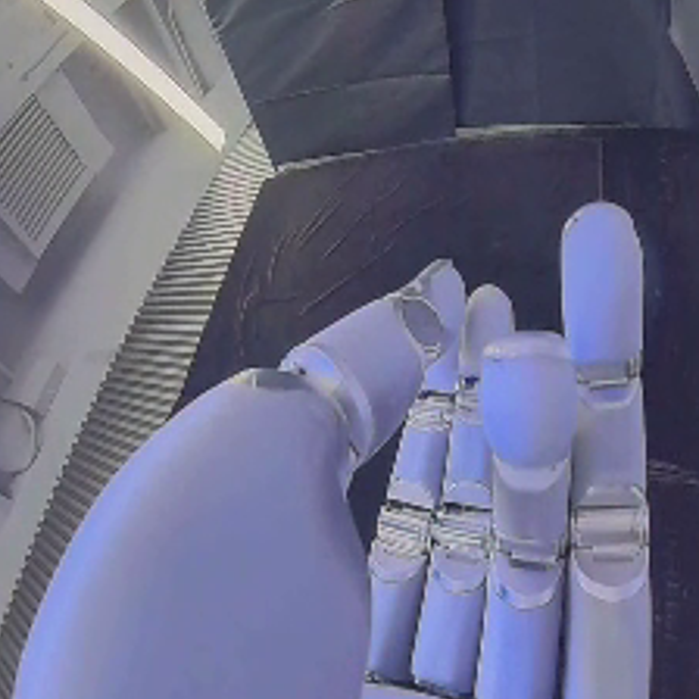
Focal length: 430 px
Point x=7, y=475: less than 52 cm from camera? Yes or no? No.
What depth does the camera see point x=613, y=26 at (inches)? The depth is 31.8 in.
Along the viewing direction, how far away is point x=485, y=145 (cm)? Close to 111.6 cm.
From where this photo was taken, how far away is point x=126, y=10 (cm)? Maybe 179.0 cm.
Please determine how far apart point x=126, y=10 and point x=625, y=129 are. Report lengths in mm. Close to 2220 mm.
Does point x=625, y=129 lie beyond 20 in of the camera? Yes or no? Yes.
